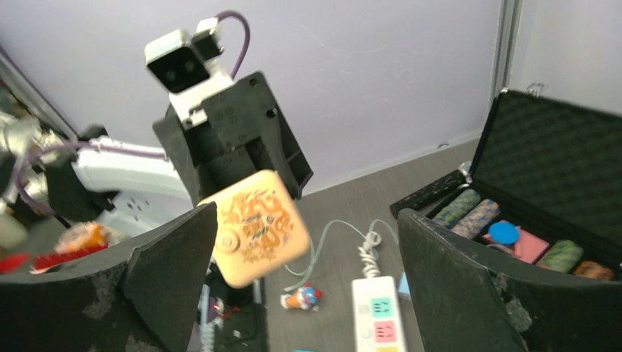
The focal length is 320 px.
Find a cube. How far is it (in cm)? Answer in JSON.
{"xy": [255, 226], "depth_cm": 18.8}
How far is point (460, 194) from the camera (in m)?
0.69
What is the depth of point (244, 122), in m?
0.28
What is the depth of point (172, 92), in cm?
28.3
